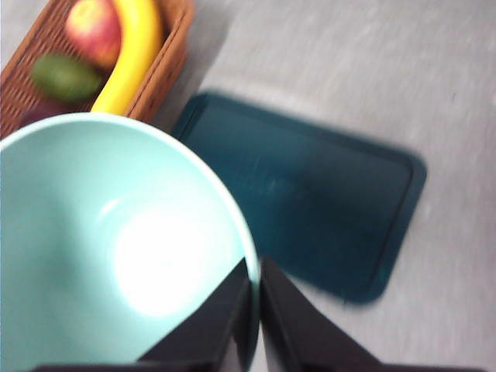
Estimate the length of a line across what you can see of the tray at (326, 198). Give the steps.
Physical size ≈ 14.5 cm
Edge pixels: (263, 254), (311, 125)
Apparent size = sqrt((311 - 263)^2 + (254 - 125)^2) = 138 px
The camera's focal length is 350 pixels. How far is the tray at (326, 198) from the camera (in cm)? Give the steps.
Depth = focal length * physical size / apparent size = 350 * 14.5 / 138 = 36.8 cm
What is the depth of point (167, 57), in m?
0.368
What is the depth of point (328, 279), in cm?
32.4
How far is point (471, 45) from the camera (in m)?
0.369
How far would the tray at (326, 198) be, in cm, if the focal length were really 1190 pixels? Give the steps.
Depth = focal length * physical size / apparent size = 1190 * 14.5 / 138 = 125.0 cm
